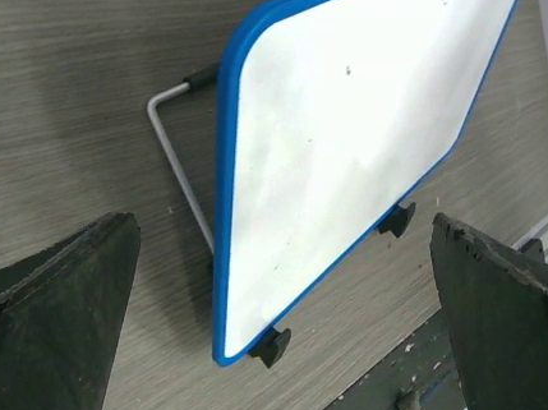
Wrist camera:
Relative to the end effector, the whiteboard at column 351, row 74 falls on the right.
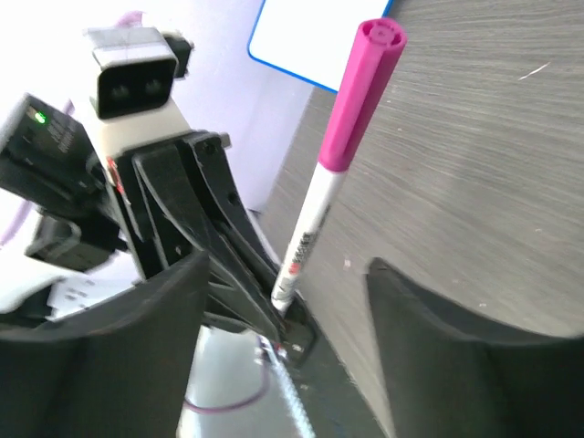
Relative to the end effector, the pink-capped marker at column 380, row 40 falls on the right.
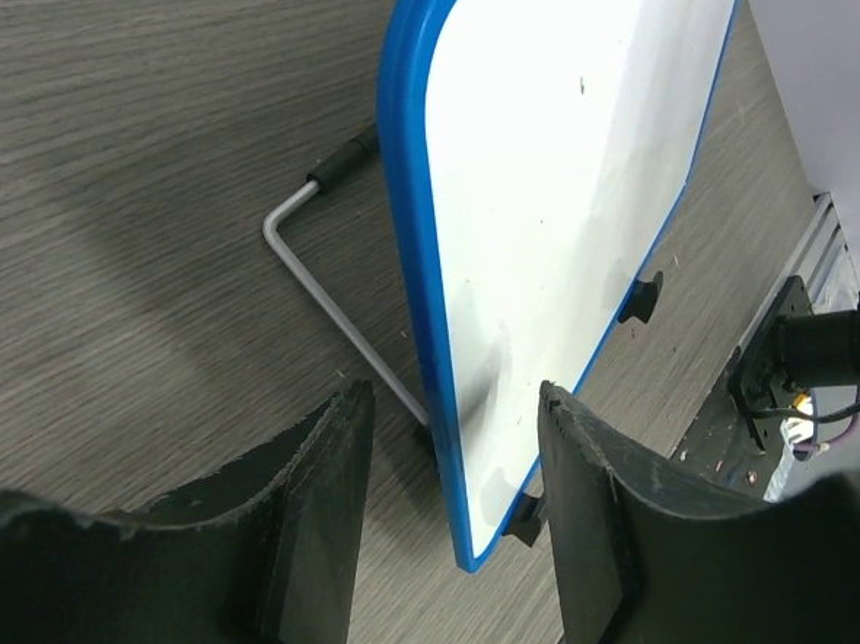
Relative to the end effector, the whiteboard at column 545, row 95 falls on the right.
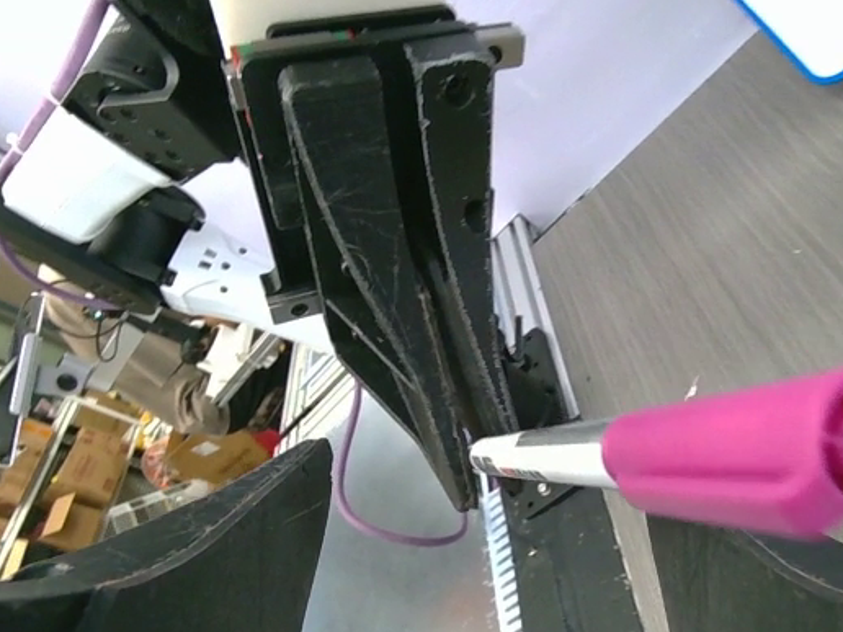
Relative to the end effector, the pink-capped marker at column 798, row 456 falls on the right.
